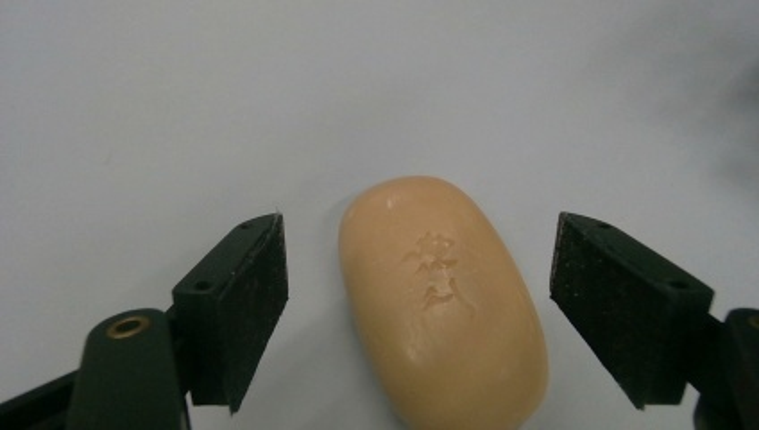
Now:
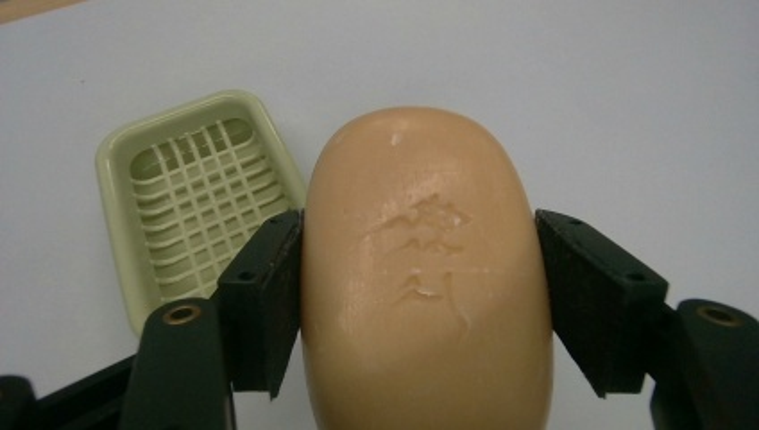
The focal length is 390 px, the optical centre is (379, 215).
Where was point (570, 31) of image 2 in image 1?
[354, 57]
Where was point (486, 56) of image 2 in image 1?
[234, 103]
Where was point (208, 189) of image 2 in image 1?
out of view
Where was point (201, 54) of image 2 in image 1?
out of view
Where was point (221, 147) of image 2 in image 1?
out of view
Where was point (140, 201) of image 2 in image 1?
out of view
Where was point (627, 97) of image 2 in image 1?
[418, 141]
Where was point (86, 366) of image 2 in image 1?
out of view
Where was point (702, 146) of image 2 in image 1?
[511, 201]
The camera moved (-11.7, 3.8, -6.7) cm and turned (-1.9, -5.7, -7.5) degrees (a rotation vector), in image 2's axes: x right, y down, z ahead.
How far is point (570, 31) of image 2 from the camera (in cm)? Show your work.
Same point in image 1: (354, 57)
Lens distortion: small
Corrected for the turn = (354, 57) rotated by (1.9, 5.7, 7.5) degrees = (415, 42)
Shift in x = 415 - 570 = -155 px
Pixels from centre = 415 - 379 = 36 px
Depth = (focal length * move right - pixels from centre * move ahead) / shift = (390 * (-11.7) - 36 * (-6.7)) / (-155) = (-4563 - (-241.2)) / (-155) = -4321.8 / (-155) = 27.9 cm
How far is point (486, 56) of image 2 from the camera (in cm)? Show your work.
Same point in image 1: (234, 103)
Lens distortion: small
Corrected for the turn = (234, 103) rotated by (1.9, 5.7, 7.5) degrees = (292, 77)
Shift in x = 292 - 486 = -194 px
Pixels from centre = 292 - 379 = -87 px
Depth = (focal length * move right - pixels from centre * move ahead) / shift = (390 * (-11.7) - (-87) * (-6.7)) / (-194) = (-4563 - 582.9) / (-194) = -5145.9 / (-194) = 26.5 cm
